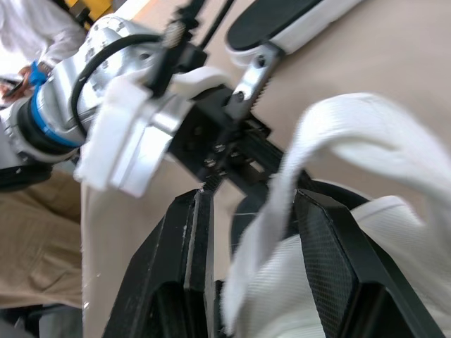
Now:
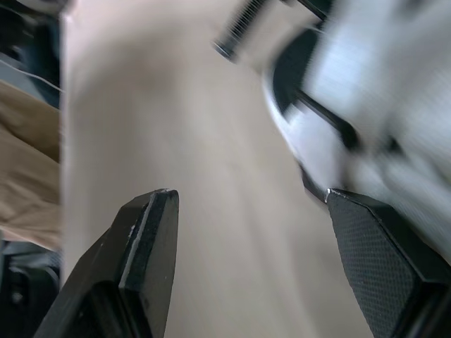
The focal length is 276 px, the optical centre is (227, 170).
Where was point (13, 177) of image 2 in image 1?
[48, 250]
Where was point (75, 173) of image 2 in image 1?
[91, 302]
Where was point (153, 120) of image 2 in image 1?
hidden
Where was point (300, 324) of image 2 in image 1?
out of view
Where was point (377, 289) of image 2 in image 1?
on the gripper
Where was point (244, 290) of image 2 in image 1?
out of view
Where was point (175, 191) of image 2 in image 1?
on the gripper
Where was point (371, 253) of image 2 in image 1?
on the gripper
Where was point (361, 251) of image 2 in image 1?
on the gripper
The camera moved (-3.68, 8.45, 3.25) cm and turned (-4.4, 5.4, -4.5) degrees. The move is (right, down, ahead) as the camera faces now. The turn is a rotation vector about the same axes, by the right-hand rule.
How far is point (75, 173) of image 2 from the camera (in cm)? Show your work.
Match in image 1: (91, 302)
Lens distortion: small
Corrected for the turn = (91, 302) rotated by (4.4, -5.4, 4.5) degrees = (53, 271)
Shift in y = 271 - 173 = 98 px
Pixels from centre = 271 - 170 = 101 px
Depth = (focal length * move down - pixels from centre * move ahead) / shift = (276 * 8.45 - 101 * 3.25) / 98 = (2332.2 - 328.25) / 98 = 2003.95 / 98 = 20.4 cm
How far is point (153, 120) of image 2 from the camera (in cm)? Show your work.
Match in image 1: hidden, so can't triangulate
Depth ~ 18.8 cm
